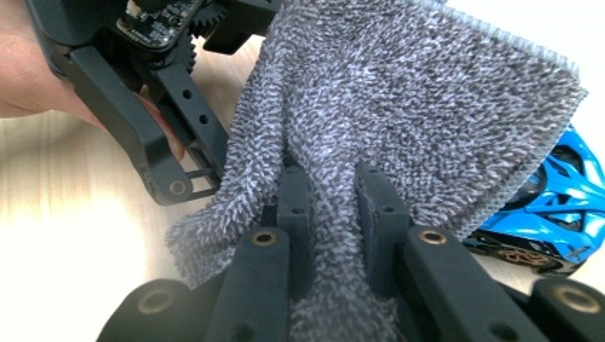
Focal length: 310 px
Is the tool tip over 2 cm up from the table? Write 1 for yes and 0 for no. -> 1
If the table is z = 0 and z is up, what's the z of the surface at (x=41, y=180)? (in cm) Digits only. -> 0.0
